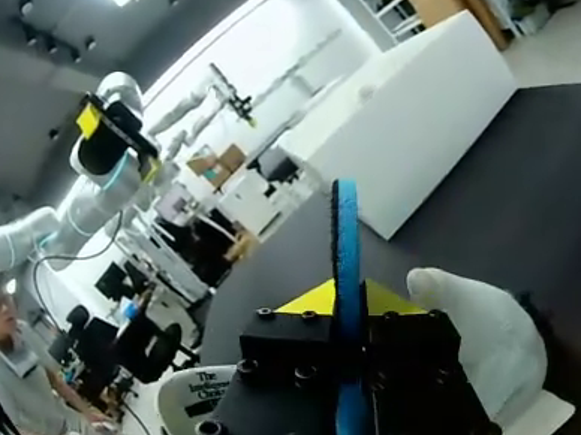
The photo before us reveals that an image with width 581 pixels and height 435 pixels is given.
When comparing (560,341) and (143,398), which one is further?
(143,398)

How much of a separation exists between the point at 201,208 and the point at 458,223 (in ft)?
14.48

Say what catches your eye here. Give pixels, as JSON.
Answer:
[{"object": "dark insole", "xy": [346, 236]}]

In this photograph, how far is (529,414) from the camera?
4.56 inches

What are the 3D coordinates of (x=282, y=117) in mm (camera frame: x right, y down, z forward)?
(-134, -1325, 4093)

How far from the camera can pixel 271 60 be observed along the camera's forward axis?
4222 mm

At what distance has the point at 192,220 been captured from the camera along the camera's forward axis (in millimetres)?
4414

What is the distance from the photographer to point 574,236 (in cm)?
16.3

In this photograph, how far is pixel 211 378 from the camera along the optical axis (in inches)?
5.29

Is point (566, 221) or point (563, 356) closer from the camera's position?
point (563, 356)

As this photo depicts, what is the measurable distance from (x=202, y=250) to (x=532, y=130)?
4174 millimetres

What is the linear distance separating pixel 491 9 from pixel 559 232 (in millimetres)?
3377

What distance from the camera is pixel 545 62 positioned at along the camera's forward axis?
5.097 ft

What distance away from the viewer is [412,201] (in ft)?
1.18

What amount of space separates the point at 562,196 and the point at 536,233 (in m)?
0.04

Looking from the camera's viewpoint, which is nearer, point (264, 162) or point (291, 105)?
point (264, 162)

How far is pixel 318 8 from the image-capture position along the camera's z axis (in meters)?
4.04

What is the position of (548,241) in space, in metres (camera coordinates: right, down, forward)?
(0.193, 0.027, 0.183)
